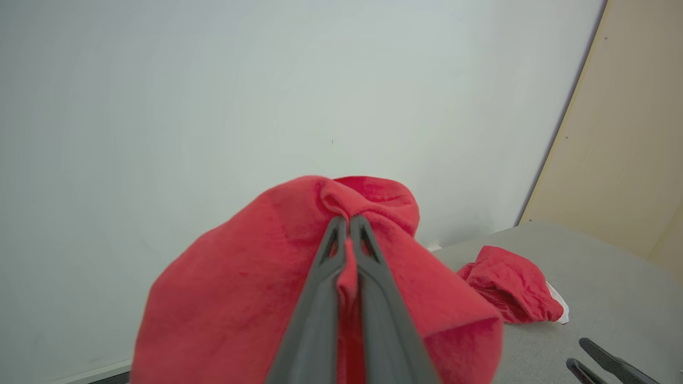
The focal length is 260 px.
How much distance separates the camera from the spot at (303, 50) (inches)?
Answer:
roughly 21.5in
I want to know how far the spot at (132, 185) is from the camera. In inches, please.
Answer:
roughly 18.4in
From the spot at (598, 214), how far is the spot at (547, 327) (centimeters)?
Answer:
roughly 101.0cm
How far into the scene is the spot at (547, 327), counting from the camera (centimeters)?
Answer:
roughly 49.1cm
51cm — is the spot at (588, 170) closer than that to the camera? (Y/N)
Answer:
N
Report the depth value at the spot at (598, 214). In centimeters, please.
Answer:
roughly 112.6cm
